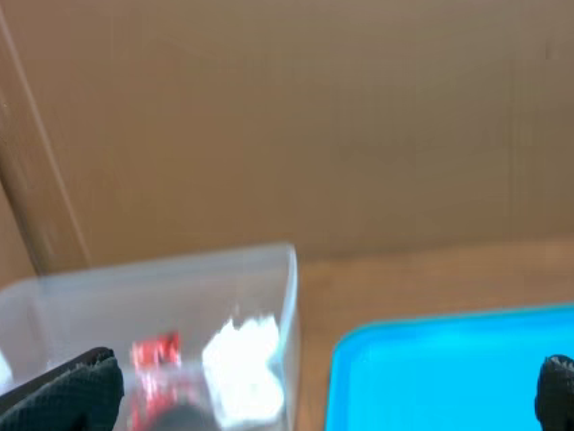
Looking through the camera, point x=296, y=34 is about 22.2 inches away.
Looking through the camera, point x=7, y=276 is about 29.0 inches away.
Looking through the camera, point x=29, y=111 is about 26.8 inches away.
